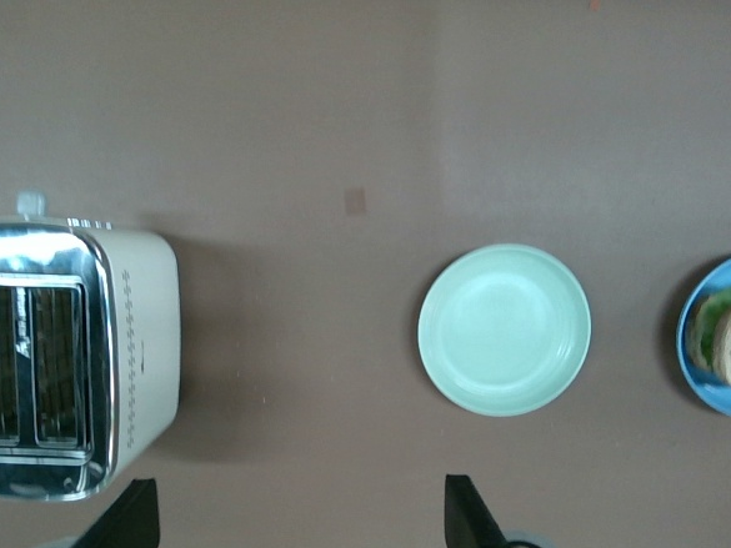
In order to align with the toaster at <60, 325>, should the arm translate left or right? I'm going with left.
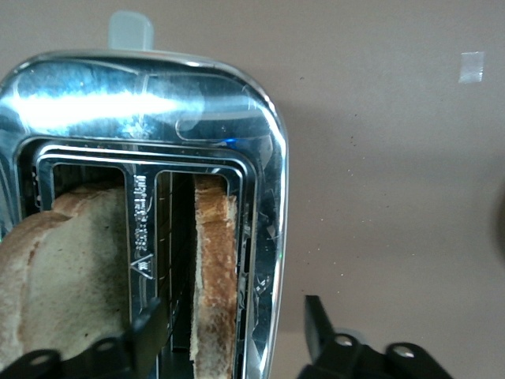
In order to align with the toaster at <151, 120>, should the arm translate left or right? I'm going with left.
